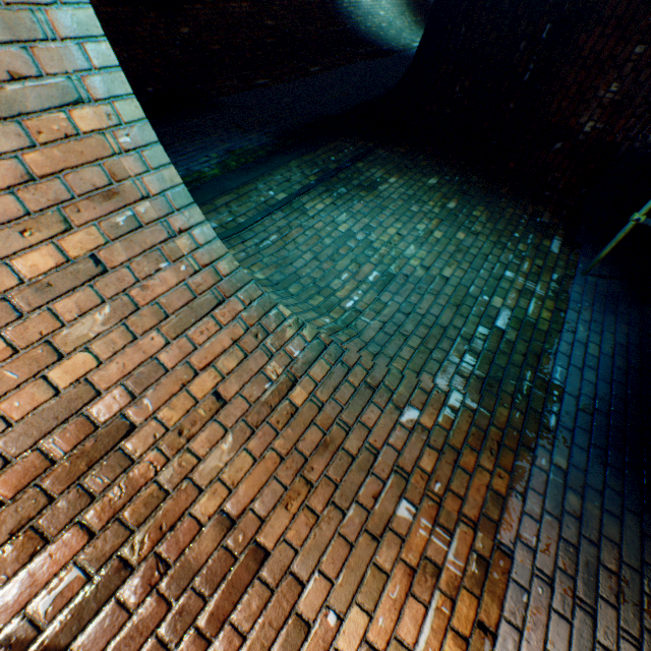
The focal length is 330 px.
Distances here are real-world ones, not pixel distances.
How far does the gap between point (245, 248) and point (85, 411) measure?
5.80 feet

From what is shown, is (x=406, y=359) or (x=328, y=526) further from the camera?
(x=406, y=359)

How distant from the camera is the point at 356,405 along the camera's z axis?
178 centimetres

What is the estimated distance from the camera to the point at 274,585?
127 centimetres

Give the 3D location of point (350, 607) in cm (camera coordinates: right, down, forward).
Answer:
(10, 112, 129)

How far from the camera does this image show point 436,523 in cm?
154

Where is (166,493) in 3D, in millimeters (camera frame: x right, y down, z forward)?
(-622, 658, 1271)

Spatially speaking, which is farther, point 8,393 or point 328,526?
point 328,526

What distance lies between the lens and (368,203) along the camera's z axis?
3414 millimetres

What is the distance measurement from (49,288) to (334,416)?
1.32m

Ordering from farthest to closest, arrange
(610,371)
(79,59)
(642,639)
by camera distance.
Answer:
(610,371) → (642,639) → (79,59)

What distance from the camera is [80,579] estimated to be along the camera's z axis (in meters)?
1.08

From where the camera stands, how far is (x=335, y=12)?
8.09 metres

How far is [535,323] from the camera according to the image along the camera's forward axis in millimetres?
2557

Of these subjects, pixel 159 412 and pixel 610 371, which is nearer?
pixel 159 412

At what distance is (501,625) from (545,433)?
103cm

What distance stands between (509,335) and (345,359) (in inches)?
54.6

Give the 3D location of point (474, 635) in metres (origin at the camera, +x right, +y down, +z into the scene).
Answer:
(0.60, 1.25, 1.31)

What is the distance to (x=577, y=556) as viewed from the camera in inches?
61.1

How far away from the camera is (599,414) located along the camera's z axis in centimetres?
209

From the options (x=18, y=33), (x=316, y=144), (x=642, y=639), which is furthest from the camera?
(x=316, y=144)

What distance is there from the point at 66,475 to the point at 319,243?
231 centimetres

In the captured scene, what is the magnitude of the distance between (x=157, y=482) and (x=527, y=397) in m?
2.13
